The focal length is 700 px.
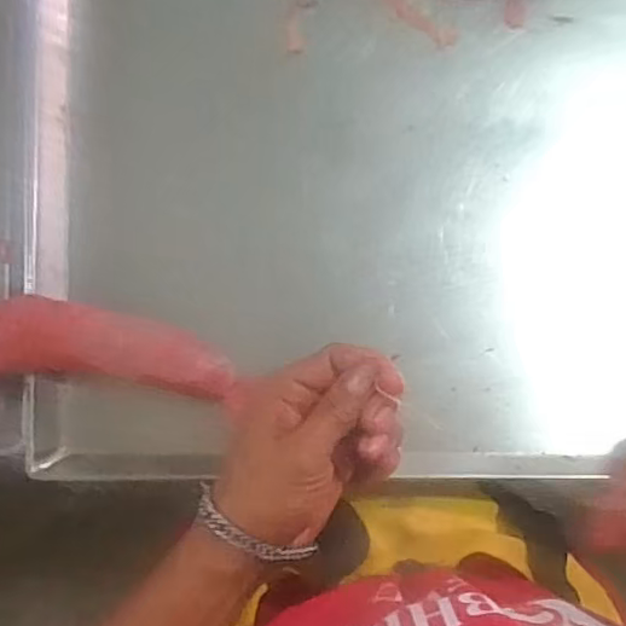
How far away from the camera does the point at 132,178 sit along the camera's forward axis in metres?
0.469

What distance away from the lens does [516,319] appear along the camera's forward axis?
1.557ft

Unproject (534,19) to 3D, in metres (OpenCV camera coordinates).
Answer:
(0.156, -0.198, 0.506)

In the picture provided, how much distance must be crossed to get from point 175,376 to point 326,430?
0.116 m

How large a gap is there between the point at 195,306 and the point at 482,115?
23.1cm

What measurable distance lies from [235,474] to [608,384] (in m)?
0.273

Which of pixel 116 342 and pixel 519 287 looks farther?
pixel 519 287

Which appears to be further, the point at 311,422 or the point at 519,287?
the point at 519,287

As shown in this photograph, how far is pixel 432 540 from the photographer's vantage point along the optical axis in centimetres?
39.3

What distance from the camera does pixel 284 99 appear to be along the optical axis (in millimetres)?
488

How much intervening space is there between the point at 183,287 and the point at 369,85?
0.590ft

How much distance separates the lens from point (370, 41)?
498mm

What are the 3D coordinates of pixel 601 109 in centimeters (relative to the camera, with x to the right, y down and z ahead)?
(20.8, -14.3, 50.6)

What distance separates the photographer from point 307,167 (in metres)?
0.485

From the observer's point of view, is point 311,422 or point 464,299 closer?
point 311,422

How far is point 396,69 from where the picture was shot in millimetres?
495

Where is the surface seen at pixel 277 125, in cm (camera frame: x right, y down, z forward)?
(-1.8, -11.6, 48.7)

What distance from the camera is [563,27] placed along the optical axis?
50.8cm

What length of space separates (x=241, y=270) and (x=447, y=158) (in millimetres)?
157

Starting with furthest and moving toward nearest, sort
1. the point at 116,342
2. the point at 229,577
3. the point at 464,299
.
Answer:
the point at 464,299 > the point at 116,342 > the point at 229,577

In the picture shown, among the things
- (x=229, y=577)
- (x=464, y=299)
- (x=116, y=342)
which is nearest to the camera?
(x=229, y=577)

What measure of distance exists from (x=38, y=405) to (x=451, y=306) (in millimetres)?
263

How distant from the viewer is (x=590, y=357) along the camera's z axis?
0.472 m
